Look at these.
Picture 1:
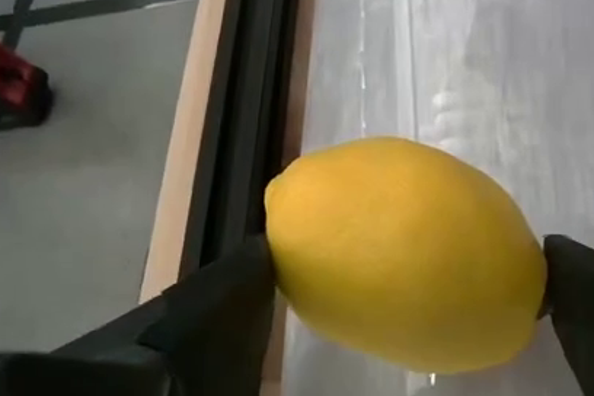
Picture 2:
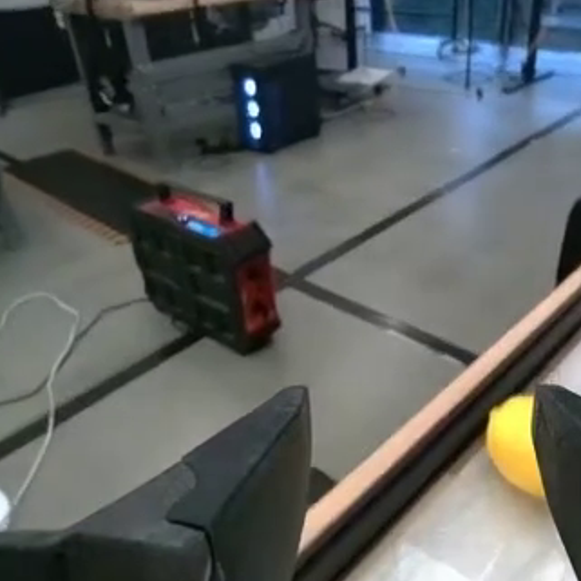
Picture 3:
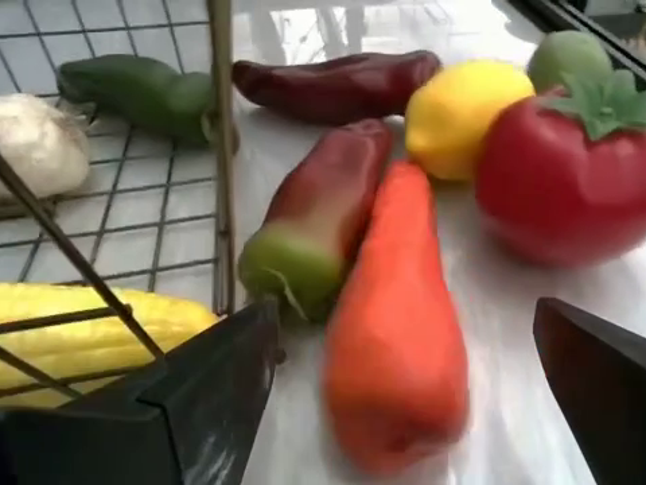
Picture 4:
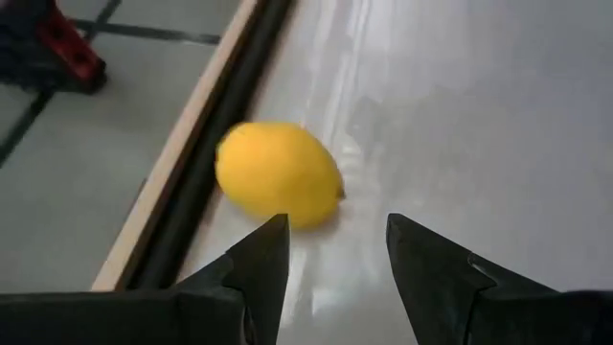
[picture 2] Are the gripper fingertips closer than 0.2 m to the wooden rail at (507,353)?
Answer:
No
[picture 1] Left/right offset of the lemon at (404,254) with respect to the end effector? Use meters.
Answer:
Left: 0.003 m
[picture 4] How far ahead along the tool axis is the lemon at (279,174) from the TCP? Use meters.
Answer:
0.035 m
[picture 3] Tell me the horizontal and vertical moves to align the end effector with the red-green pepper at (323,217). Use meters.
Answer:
Left: 0.027 m, up: 0.008 m
